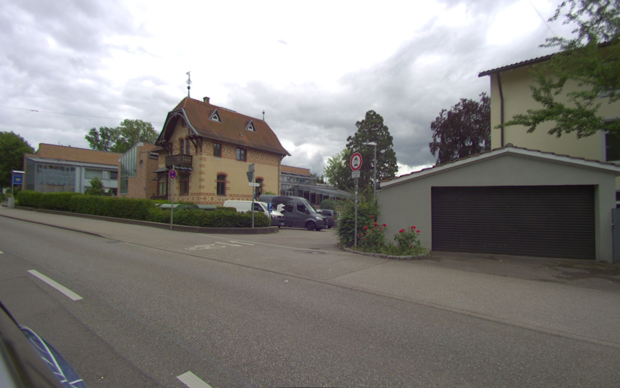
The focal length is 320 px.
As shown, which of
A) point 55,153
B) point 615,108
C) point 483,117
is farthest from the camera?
point 55,153

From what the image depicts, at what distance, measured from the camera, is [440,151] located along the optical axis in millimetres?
47587

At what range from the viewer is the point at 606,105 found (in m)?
14.0

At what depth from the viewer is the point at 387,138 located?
65.5m

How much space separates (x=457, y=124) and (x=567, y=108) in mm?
38218

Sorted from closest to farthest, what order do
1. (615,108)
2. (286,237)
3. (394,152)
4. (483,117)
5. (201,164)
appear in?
(286,237) < (615,108) < (201,164) < (483,117) < (394,152)

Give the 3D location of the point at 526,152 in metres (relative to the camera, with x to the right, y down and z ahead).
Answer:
(6.46, -1.13, 9.40)

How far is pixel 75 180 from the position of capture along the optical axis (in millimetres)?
52089

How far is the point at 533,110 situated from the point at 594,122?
4218mm

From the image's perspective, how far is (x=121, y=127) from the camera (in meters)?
76.6

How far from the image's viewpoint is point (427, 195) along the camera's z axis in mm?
10286

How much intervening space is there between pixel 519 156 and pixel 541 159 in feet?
1.76

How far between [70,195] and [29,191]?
9.91m

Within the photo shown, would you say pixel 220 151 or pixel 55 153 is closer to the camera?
pixel 220 151

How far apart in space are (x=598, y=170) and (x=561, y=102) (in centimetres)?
832

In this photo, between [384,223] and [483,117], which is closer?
[384,223]

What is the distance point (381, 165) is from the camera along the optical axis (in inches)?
2886

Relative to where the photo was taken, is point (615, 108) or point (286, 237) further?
point (615, 108)

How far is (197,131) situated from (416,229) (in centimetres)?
2351

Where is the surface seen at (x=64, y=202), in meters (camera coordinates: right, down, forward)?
(-18.87, 0.77, 25.25)

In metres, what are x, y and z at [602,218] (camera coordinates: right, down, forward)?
(8.06, 0.67, 8.75)

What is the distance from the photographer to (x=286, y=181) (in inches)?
2211

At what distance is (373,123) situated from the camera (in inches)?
2640
